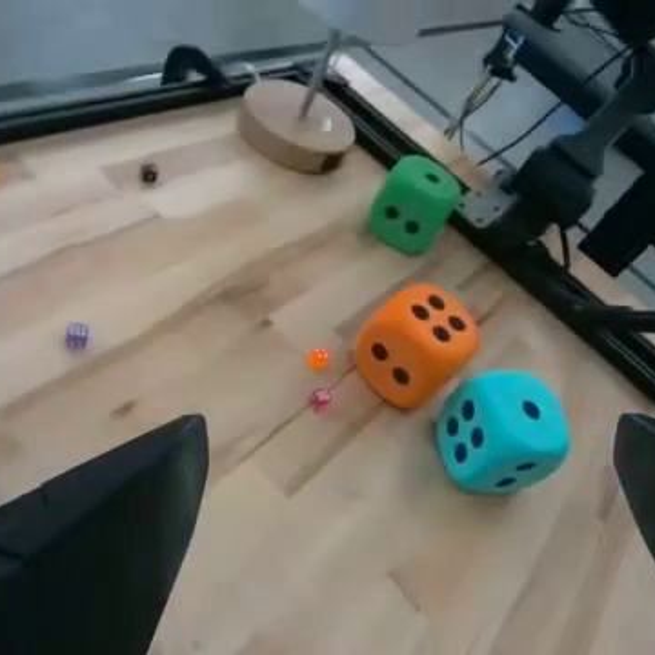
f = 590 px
If the gripper was sweeping leftward in the camera view to line up with the tiny purple die seen at (75, 330) and stopped now, which describes its error, overshot or stopped short?
stopped short
Measuring the teal die seen at (504, 419)'s sideways offset from the gripper along the camera's left-to-right axis, is it negative or positive?
positive
For 'the gripper does not have the tiny purple die seen at (75, 330) on its ___ side' to be inaccurate in the camera view, which word goes in the blank, right or left?
left
